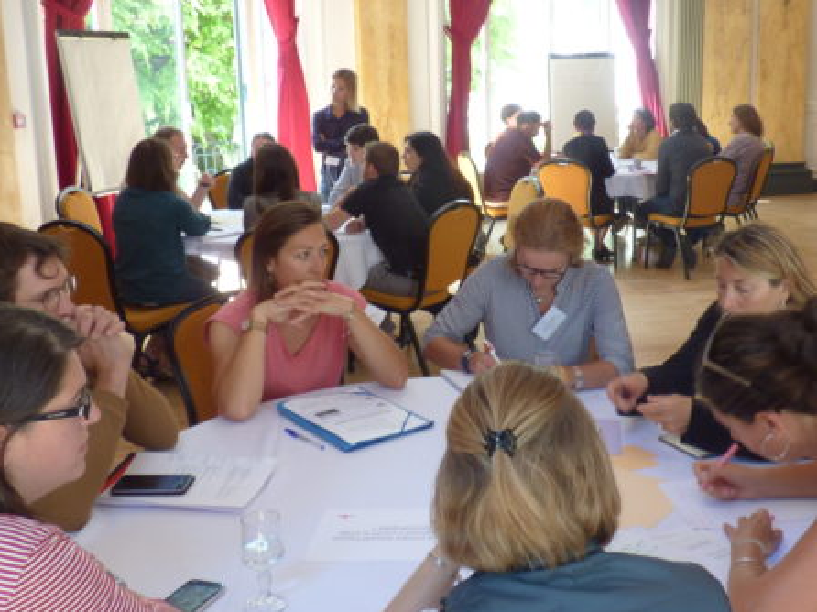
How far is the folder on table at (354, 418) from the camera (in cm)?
227.3
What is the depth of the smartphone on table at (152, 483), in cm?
187.9
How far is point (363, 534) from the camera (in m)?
1.707
